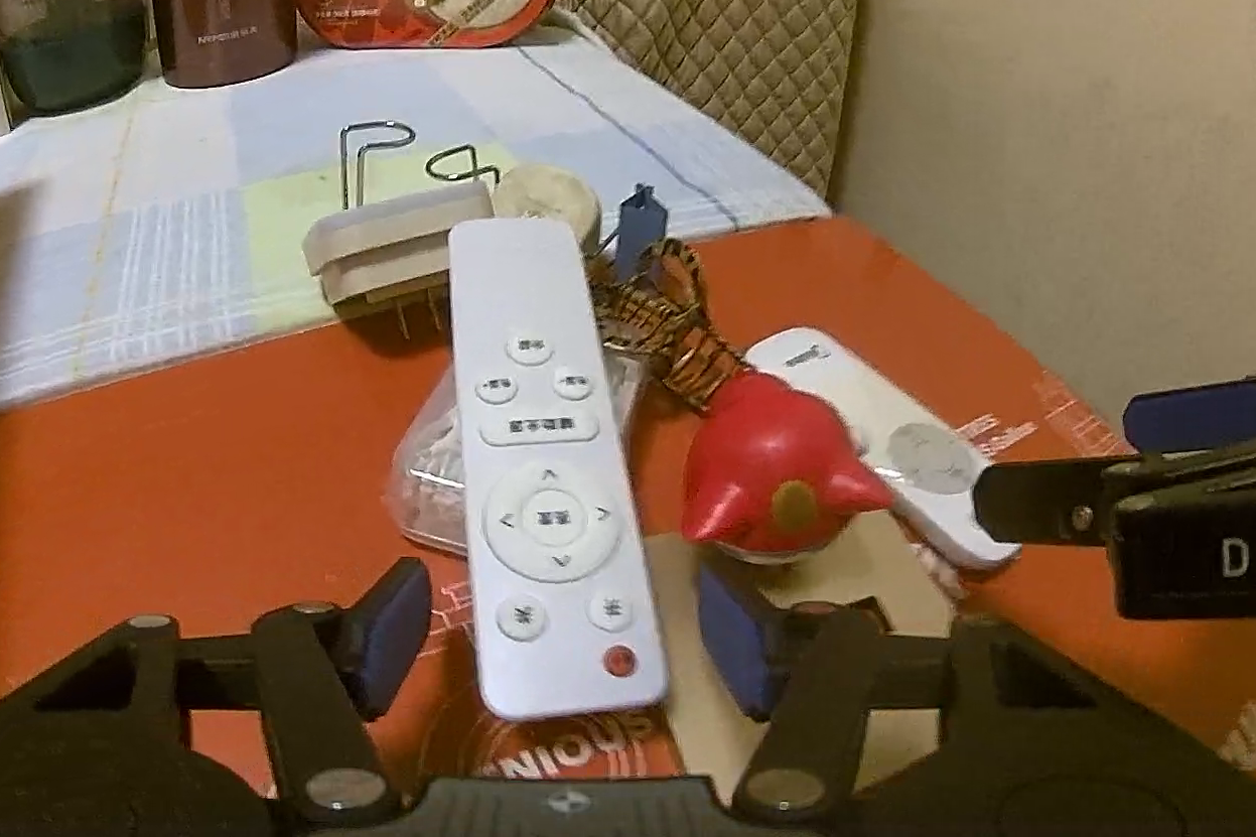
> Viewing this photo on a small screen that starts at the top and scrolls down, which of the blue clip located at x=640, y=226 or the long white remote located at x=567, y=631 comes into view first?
the blue clip
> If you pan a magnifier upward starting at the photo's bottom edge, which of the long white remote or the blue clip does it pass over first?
the long white remote
